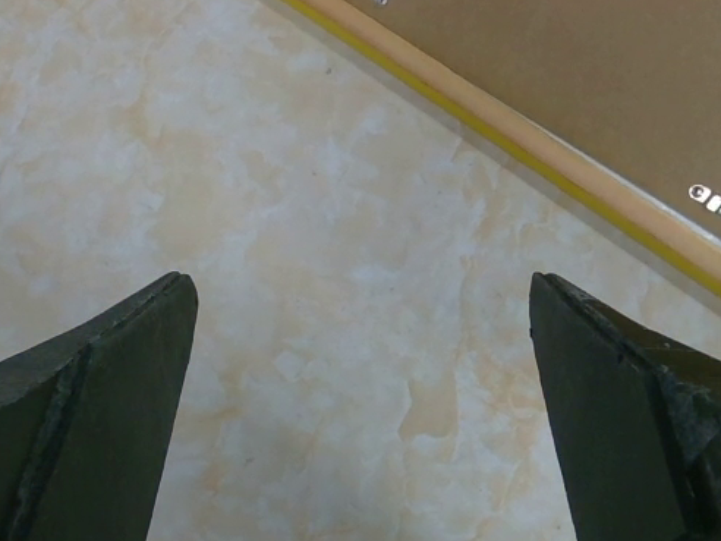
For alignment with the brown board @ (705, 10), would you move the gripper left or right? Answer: It's right for the brown board.
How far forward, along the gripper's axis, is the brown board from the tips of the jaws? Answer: 19.0cm or so.
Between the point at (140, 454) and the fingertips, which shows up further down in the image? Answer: The point at (140, 454) is further down in the image.
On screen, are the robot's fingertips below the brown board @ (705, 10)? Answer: Yes.
